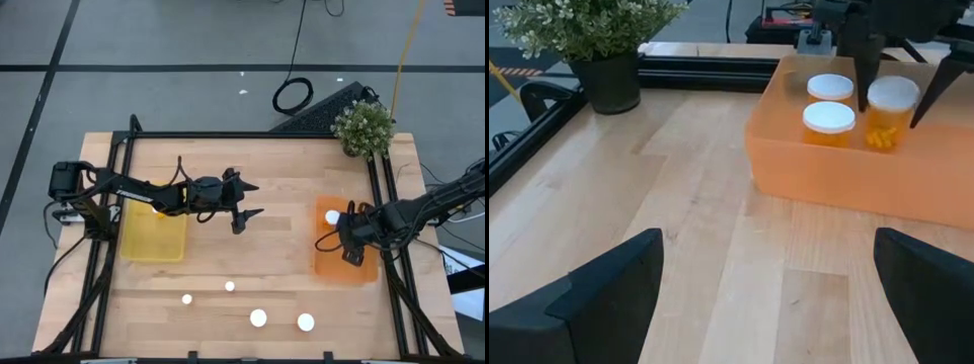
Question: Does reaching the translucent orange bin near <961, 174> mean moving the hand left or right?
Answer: right

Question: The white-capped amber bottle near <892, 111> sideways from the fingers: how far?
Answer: right: 13.6 cm

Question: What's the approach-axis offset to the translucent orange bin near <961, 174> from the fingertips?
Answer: approximately 15.4 cm

